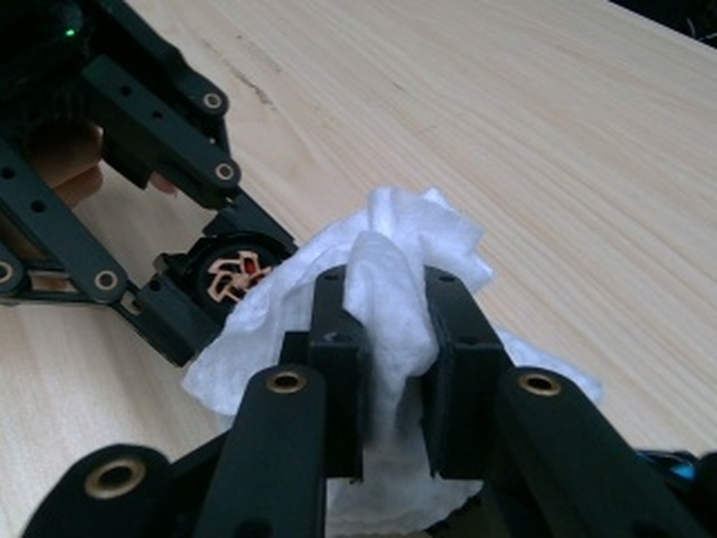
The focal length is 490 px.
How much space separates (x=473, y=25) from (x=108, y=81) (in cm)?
32.8

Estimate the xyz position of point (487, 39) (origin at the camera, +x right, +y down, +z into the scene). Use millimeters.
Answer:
(96, -172, 367)

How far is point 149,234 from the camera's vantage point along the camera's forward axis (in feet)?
0.703

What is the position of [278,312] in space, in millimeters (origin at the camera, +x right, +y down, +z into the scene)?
(-15, 8, 92)

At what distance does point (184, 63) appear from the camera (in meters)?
0.139

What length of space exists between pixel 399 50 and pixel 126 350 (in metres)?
0.274

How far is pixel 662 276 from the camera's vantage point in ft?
0.744

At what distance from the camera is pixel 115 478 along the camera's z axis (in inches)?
2.18

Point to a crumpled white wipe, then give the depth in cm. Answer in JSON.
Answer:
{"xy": [411, 225], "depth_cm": 10.7}

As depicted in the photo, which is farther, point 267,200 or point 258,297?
point 267,200

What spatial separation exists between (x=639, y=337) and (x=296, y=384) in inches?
7.25

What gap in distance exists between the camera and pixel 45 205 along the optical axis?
4.50 inches

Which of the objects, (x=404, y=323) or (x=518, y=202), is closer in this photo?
(x=404, y=323)

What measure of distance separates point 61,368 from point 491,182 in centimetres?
21.4

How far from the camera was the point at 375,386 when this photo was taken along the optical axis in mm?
81

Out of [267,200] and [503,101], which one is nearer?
[267,200]

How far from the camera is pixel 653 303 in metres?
0.216

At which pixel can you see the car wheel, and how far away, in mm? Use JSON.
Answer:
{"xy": [231, 274], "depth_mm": 133}

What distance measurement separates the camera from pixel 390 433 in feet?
0.275
